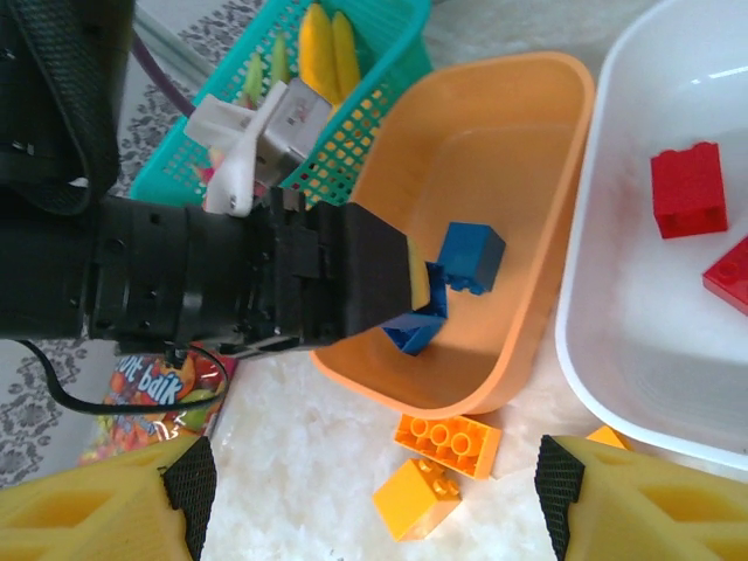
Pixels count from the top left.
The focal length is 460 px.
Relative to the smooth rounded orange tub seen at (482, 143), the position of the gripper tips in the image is lower.
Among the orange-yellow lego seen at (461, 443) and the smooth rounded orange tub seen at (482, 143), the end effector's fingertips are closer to the orange-yellow lego.
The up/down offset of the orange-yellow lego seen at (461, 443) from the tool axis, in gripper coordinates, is 141 mm down.
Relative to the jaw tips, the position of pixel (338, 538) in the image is lower.
